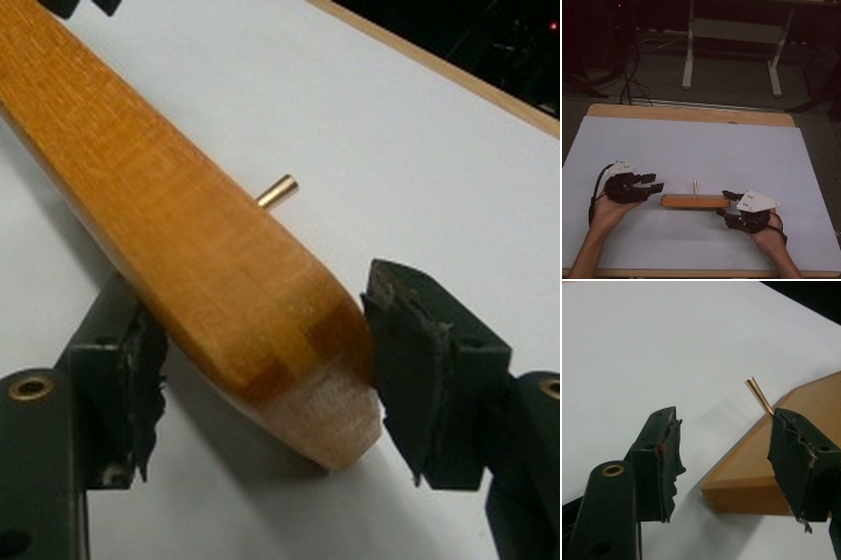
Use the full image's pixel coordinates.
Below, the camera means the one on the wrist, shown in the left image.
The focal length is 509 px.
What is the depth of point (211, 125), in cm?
30.5
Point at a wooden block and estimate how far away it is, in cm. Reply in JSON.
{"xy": [176, 220], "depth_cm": 9.2}
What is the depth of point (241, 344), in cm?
7.8
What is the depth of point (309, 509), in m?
0.151
